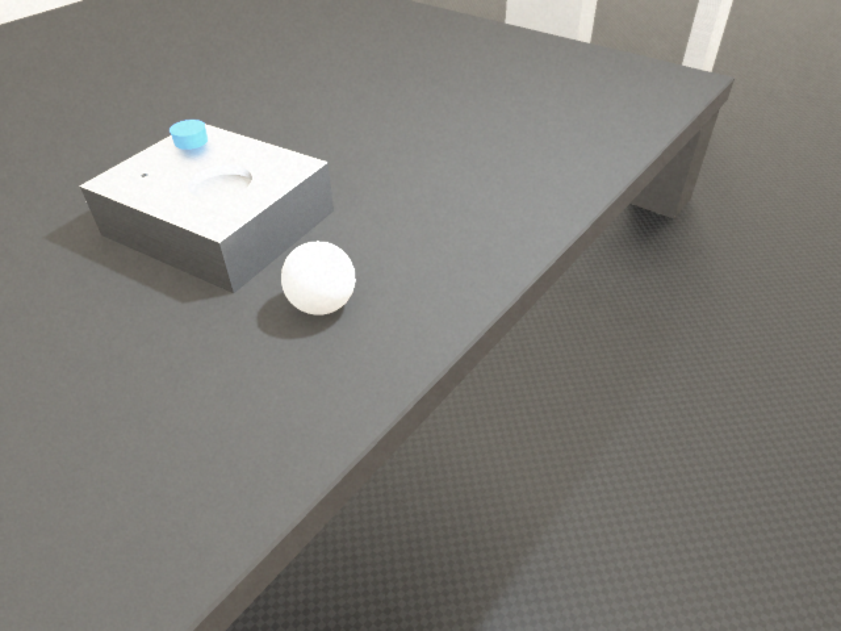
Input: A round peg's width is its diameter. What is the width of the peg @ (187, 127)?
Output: 3.0cm
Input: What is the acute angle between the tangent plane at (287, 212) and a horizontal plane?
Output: 90°
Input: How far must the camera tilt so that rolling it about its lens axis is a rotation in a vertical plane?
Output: 43°
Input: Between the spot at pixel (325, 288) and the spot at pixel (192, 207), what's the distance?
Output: 13.5cm
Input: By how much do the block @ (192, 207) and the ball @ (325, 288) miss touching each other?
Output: 4.1cm
